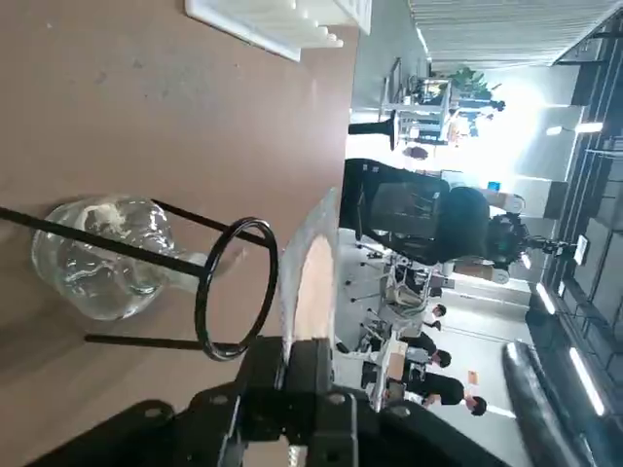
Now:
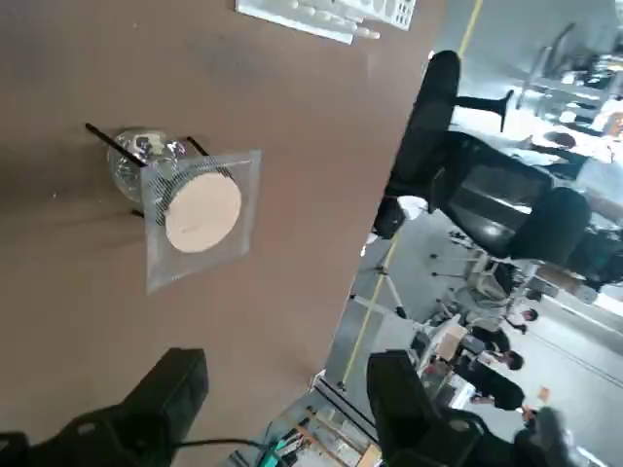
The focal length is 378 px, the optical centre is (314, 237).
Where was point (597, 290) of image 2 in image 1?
[506, 270]
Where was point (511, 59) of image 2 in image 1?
[364, 91]
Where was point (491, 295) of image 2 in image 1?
[410, 303]
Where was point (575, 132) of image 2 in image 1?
[425, 145]
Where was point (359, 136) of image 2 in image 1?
[315, 168]
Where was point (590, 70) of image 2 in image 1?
[420, 93]
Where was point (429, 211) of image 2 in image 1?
[357, 237]
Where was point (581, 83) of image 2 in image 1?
[417, 104]
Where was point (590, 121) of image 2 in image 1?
[435, 133]
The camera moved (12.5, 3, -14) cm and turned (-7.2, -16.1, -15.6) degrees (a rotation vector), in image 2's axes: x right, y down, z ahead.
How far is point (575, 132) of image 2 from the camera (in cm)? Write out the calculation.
Match in image 1: (425, 145)
Lens distortion: small
Without the rotation = (425, 145) rotated by (7.2, 16.1, 15.6) degrees = (594, 131)
Shift in x = 594 - 575 = 19 px
Pixels from centre = 594 - 314 = 280 px
Depth = (focal length * move right - pixels from centre * move ahead) / shift = (378 * 12.5 - 280 * (-14)) / 19 = (4725 - (-3920)) / 19 = 8645 / 19 = 455.0 cm
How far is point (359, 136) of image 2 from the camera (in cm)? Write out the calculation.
Match in image 1: (315, 168)
Lens distortion: small
Without the rotation = (315, 168) rotated by (7.2, 16.1, 15.6) degrees = (452, 131)
Shift in x = 452 - 359 = 93 px
Pixels from centre = 452 - 314 = 138 px
Depth = (focal length * move right - pixels from centre * move ahead) / shift = (378 * 12.5 - 138 * (-14)) / 93 = (4725 - (-1932)) / 93 = 6657 / 93 = 71.6 cm
